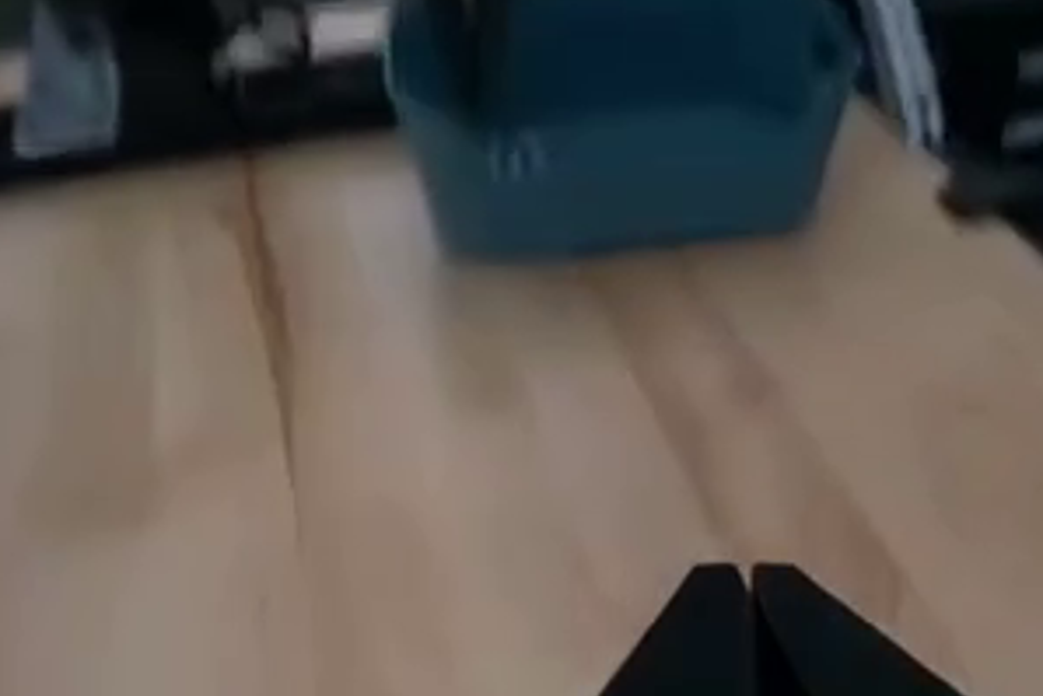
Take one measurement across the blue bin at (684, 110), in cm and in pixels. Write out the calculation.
True span: about 19.2 cm
Edges: (408, 138), (850, 87)
Span in the image = sqrt((850 - 408)^2 + (138 - 87)^2) = 445 px
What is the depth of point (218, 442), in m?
0.424
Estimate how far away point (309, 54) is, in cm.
63.7
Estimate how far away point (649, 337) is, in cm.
46.7
